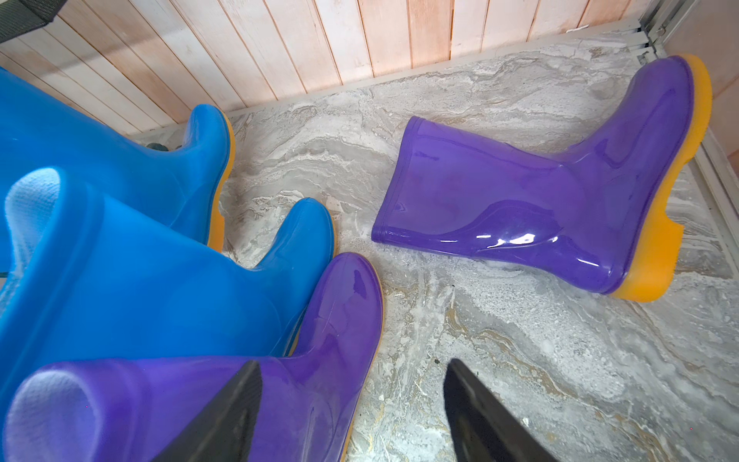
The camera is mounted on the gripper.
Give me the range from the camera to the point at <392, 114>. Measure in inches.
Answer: around 16.6 inches
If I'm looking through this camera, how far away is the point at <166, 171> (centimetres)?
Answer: around 31.1 centimetres
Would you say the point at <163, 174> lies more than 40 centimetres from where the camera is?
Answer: no
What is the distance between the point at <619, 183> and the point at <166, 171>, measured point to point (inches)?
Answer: around 19.0 inches
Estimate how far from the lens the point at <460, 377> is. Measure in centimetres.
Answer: around 8.2 centimetres
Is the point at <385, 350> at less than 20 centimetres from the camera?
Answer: no
